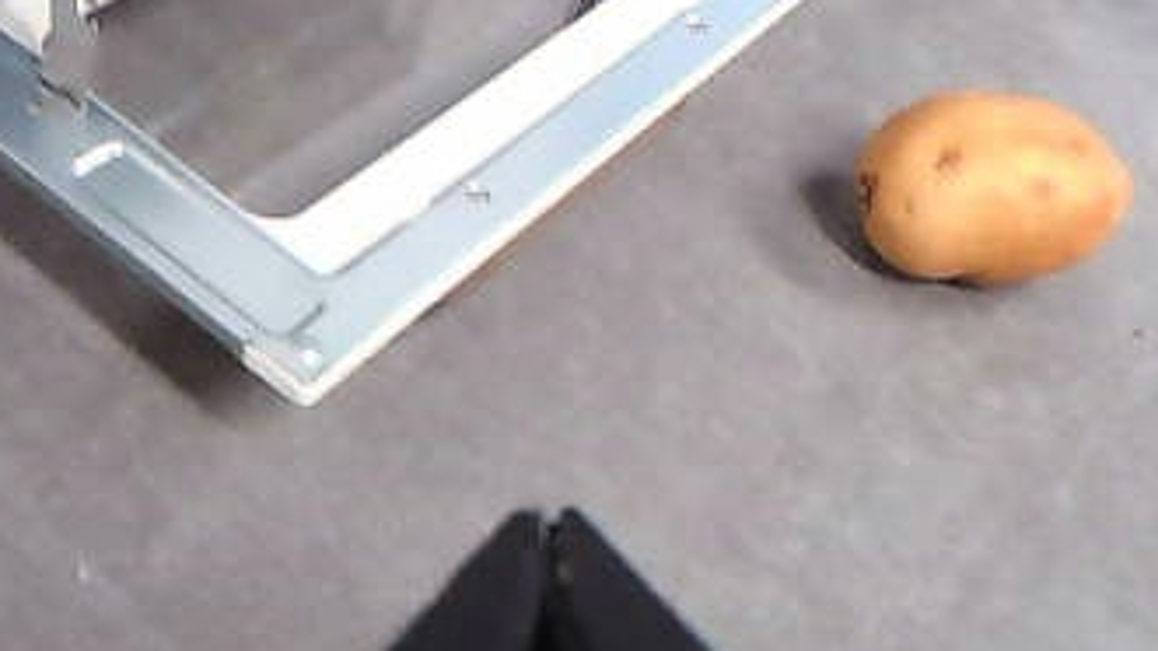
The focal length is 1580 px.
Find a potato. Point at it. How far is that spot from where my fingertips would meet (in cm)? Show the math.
Where the fingertips would meet: pixel (556, 624), depth ≈ 12.3 cm
Potato: pixel (998, 190), depth ≈ 50.0 cm
Ahead = object depth - fingertip depth = 50.0 - 12.3 = 37.7 cm
Right of the fingertips ≈ 14.2 cm
Down from the fingertips ≈ -4.6 cm
Straight-line distance = sqrt(ahead^2 + right^2 + down^2) = sqrt(37.7^2 + 14.2^2 + (-4.6)^2) = 40.5 cm
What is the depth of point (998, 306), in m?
0.537
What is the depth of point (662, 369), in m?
0.469
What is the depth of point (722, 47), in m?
0.502
